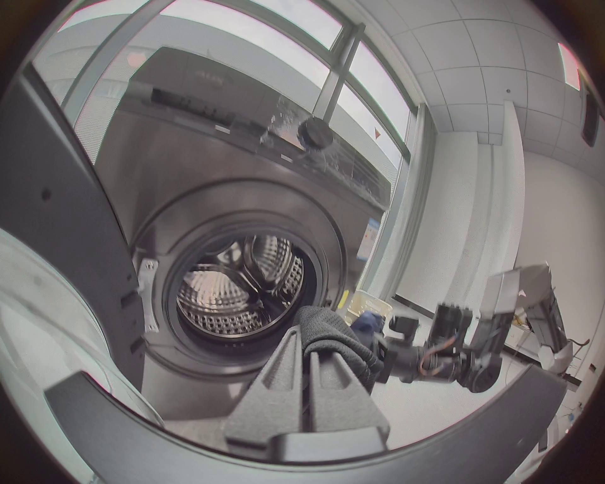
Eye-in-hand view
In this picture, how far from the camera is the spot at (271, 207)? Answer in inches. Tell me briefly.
The estimated depth of the spot at (271, 207) from the camera is 10.2 in.
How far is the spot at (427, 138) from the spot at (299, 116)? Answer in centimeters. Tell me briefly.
From the spot at (427, 138) to the spot at (299, 116) it is 264.6 cm.
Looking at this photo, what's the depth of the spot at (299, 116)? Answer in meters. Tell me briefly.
In camera coordinates, the spot at (299, 116) has a depth of 0.224 m.
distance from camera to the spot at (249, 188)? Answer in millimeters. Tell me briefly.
The estimated depth of the spot at (249, 188) from the camera is 227 mm.
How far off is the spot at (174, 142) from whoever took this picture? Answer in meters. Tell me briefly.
The spot at (174, 142) has a depth from the camera of 0.151 m.
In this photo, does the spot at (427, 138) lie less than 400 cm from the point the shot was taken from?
yes
